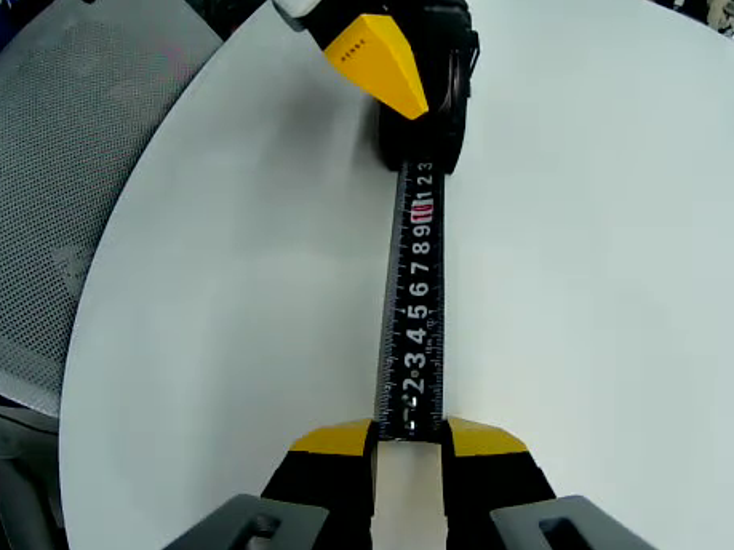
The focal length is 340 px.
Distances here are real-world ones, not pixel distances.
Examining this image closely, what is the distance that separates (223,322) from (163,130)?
8.49 inches

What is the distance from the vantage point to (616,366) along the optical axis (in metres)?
0.118

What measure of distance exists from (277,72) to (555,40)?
26.3cm

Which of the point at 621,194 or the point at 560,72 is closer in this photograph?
the point at 621,194

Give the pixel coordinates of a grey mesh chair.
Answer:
[34, 175]

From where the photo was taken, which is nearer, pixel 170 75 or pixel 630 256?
pixel 630 256

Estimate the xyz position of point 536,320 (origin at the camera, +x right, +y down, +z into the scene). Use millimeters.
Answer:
(74, 21, 135)

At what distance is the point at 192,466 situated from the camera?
132mm

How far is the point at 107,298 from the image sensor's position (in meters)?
0.183

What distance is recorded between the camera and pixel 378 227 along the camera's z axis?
0.552 feet

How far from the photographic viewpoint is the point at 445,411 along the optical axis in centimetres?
12.7

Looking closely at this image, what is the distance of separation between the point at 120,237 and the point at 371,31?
0.219 metres

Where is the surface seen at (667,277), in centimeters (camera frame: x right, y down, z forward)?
(15.8, 0.3, 12.8)

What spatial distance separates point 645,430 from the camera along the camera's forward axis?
10.2 cm

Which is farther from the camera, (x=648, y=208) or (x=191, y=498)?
(x=648, y=208)

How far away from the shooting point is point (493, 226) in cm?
15.8

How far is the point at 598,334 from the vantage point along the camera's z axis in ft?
0.414

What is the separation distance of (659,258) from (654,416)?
85 millimetres
